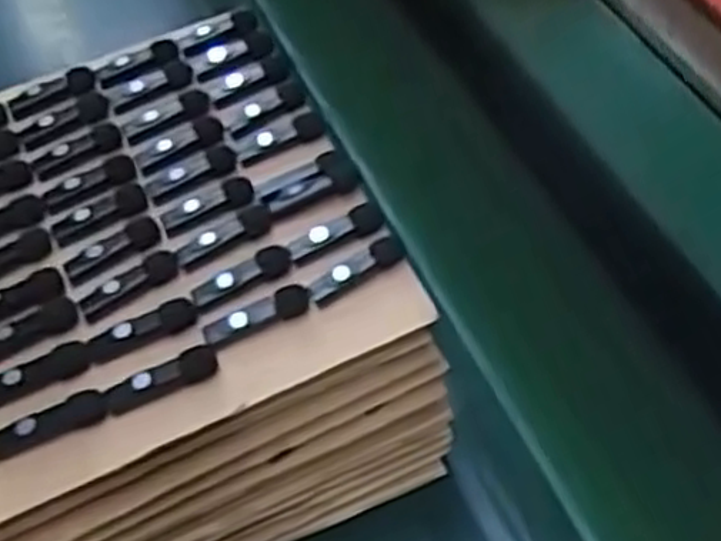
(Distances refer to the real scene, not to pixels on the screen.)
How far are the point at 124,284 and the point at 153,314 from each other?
0.035 metres

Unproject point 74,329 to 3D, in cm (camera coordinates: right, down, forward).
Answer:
(-17.4, 3.6, 59.9)

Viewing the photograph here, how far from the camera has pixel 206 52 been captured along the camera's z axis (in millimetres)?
728

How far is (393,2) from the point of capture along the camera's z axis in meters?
1.197

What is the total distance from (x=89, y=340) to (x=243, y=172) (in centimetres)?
15.6

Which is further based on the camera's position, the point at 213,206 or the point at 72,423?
the point at 213,206

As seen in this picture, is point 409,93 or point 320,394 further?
point 409,93

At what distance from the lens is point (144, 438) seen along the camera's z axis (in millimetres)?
549

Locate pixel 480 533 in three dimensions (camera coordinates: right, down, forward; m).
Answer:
(0.088, 0.193, 0.695)

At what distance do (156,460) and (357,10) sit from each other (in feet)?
2.607

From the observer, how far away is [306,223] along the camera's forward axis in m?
0.616

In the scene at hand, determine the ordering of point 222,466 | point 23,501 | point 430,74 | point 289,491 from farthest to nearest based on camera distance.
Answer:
point 430,74 > point 289,491 > point 222,466 > point 23,501

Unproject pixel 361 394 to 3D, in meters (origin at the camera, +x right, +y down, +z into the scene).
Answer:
(0.001, 0.079, 0.604)

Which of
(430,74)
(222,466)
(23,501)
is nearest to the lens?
(23,501)

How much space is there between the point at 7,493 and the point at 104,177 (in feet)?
0.738

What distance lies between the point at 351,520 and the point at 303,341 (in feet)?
0.669

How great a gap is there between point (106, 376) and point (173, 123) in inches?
8.15

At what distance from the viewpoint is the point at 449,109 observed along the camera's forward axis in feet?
4.001

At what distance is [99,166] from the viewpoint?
0.674 meters

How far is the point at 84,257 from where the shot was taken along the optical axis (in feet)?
2.055

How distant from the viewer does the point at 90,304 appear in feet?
1.985

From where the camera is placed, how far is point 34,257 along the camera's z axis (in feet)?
2.088

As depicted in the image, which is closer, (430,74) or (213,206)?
(213,206)
